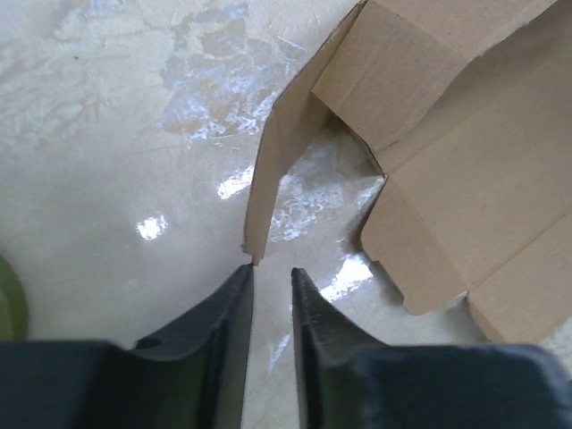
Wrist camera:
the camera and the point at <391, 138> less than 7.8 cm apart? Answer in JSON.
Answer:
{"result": false}
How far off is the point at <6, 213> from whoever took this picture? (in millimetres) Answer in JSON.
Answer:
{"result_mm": 188}
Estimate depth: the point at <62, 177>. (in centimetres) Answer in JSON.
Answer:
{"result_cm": 19.2}
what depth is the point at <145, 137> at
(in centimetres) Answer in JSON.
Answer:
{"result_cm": 19.9}
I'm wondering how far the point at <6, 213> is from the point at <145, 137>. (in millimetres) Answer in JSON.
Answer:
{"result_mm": 84}
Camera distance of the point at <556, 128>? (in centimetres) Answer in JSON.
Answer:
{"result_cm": 23.2}
